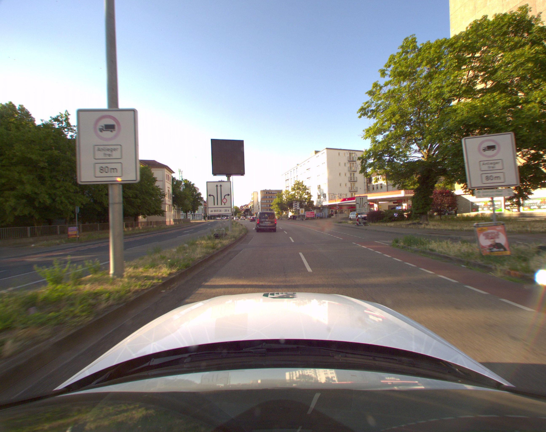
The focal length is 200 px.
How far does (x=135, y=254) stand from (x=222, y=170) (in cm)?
863

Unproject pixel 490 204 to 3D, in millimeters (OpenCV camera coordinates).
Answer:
(30209, -1457, 28913)

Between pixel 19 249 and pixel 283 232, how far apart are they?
17.7 m

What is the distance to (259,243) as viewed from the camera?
11220 mm

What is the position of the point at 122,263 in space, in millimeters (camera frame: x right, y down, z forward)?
(-5263, 1655, 6981)

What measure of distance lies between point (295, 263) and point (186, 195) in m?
49.8

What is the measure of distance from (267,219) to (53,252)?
44.0 feet

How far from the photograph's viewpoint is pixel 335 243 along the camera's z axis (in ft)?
35.3

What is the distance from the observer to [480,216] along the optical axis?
20.5 meters

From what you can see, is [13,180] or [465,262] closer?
[465,262]

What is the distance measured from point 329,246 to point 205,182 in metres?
7.94

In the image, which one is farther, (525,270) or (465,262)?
(465,262)

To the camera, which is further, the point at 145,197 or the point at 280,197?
the point at 280,197

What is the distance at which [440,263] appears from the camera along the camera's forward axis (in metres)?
6.25

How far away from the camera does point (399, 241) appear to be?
9.77 m

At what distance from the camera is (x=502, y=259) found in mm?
5464

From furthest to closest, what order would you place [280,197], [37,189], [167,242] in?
[280,197] → [37,189] → [167,242]

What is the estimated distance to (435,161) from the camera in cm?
1746

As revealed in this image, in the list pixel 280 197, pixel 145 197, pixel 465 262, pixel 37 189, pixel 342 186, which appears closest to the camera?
pixel 465 262

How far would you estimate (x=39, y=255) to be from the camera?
1002cm

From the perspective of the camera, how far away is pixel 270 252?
8349 millimetres

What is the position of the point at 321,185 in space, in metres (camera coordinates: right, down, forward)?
(12.53, -8.11, 56.89)

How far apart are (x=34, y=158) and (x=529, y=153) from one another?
35621mm
